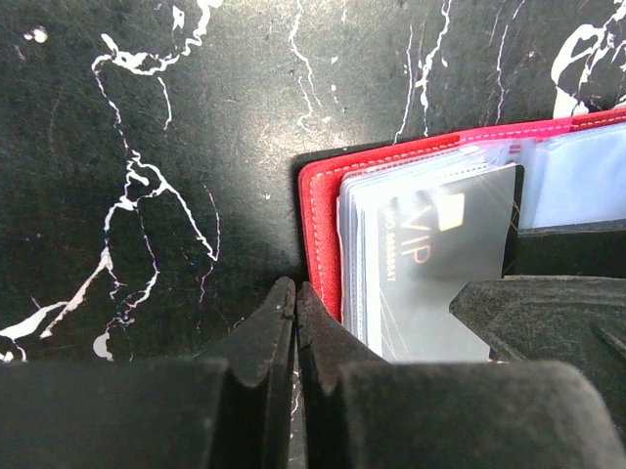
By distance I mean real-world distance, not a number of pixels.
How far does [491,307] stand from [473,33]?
8.3cm

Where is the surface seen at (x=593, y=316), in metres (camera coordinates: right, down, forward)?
(0.069, 0.020, 0.104)

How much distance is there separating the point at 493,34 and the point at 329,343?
4.35 inches

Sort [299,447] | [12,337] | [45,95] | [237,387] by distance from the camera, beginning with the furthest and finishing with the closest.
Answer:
[299,447], [12,337], [45,95], [237,387]

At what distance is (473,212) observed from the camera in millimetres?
141

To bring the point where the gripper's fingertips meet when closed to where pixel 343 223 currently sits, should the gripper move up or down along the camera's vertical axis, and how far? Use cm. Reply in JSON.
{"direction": "up", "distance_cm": 2.3}

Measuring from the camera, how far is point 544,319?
11.2 cm

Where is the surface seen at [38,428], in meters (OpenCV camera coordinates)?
(-0.020, 0.014, 0.029)

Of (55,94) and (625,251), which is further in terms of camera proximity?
(625,251)

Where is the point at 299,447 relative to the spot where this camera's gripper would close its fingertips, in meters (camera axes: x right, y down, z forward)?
(0.000, 0.077, 0.040)

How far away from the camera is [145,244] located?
4.97 inches

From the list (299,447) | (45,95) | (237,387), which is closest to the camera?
(237,387)

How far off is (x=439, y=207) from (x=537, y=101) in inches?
2.23

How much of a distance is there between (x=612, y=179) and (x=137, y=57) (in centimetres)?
16.4

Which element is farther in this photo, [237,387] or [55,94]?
[55,94]

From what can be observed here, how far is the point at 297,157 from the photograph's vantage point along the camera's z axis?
13.0cm

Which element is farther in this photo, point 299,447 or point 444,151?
point 299,447

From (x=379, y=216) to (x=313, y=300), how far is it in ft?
0.109

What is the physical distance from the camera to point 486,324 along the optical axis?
0.122m

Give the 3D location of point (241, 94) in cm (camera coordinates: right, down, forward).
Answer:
(-2.0, -3.9, 11.7)

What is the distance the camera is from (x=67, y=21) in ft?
0.317

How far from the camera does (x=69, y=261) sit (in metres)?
0.121

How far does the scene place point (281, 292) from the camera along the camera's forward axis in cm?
12.7

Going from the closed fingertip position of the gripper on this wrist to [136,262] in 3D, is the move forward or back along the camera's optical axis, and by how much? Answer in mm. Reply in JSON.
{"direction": "back", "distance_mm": 22}

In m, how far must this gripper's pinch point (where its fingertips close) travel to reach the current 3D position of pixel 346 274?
0.020

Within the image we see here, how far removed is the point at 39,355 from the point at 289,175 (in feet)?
0.320

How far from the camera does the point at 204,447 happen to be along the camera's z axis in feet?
0.107
